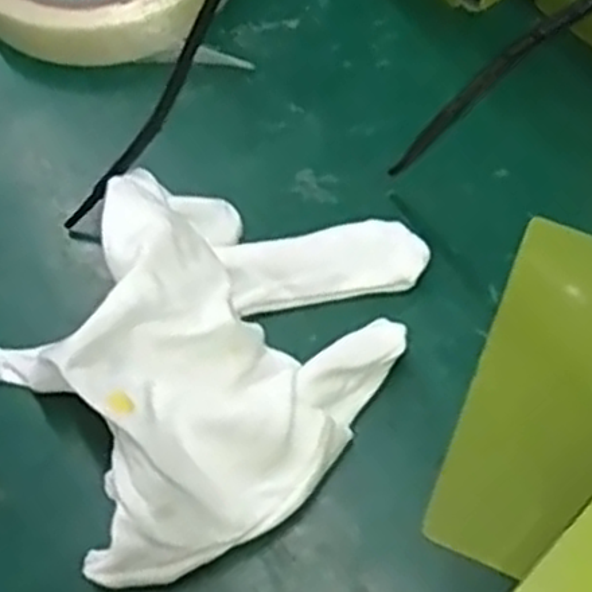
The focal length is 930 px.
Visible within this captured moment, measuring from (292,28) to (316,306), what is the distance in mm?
104

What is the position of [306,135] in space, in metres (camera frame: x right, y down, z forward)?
(0.003, -0.051, 0.291)

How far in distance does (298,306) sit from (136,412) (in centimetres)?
6.6

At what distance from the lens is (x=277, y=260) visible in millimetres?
261

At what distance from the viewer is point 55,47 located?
0.952 feet

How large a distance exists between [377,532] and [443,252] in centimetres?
8.2

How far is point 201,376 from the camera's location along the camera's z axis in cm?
23.5

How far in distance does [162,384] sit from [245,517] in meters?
0.04

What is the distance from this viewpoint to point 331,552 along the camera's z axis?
0.24 metres

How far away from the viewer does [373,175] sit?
28.7cm

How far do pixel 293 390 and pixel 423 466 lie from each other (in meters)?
0.04

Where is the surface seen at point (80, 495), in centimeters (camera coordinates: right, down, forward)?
(-5.6, 5.1, 24.6)

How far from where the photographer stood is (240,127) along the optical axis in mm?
295

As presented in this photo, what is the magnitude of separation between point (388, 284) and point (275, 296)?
1.28 inches

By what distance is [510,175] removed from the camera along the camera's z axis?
0.29 meters

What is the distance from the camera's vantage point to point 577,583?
0.548 feet

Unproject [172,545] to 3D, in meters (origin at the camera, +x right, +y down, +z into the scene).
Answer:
(-0.029, 0.058, 0.226)

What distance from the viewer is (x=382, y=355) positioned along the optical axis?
9.80 inches
